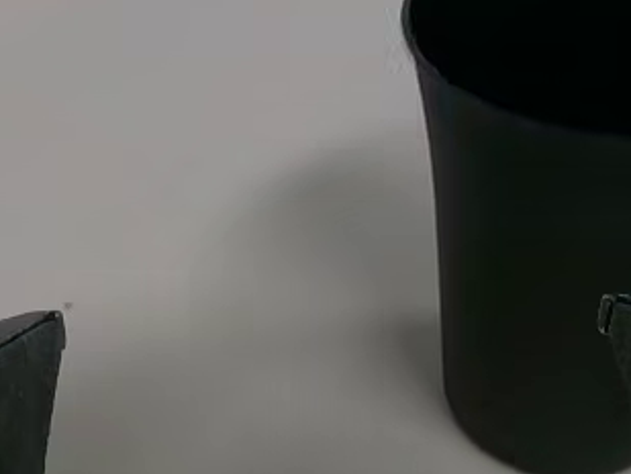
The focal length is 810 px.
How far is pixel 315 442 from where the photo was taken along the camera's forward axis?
191 mm

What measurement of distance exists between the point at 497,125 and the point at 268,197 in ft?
0.456

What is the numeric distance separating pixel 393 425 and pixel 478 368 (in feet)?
0.111

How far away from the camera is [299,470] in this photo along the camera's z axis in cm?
18.6

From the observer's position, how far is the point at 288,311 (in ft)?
0.724

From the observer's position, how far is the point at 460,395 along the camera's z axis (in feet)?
0.604

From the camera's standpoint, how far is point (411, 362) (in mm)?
207

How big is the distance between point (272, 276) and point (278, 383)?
3.7 centimetres

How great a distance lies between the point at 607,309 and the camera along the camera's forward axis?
0.405 ft

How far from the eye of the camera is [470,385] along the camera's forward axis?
17.6cm

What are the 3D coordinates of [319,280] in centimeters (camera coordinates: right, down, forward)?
(0.1, 1.2, 22.8)

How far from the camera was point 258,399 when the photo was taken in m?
0.200

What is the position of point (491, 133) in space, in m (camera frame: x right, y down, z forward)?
(0.026, -0.016, 0.125)

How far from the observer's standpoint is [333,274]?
0.229m

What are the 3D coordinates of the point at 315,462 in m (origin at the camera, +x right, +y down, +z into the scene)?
(0.000, 0.052, 0.187)
